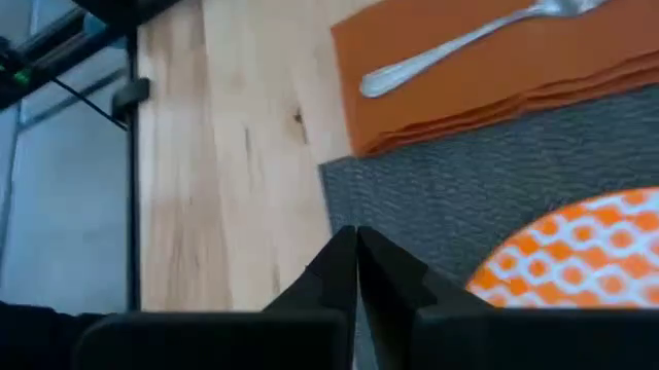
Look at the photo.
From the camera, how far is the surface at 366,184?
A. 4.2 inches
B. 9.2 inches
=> B
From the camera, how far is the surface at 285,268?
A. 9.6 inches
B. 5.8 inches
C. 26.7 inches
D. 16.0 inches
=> A
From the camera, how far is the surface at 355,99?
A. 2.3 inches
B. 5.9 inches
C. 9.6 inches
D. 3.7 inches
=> C
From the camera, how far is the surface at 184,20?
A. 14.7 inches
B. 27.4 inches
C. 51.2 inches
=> A
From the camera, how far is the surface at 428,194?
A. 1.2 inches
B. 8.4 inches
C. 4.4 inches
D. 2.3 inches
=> B
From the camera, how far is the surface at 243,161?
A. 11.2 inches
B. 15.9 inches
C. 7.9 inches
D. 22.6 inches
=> A
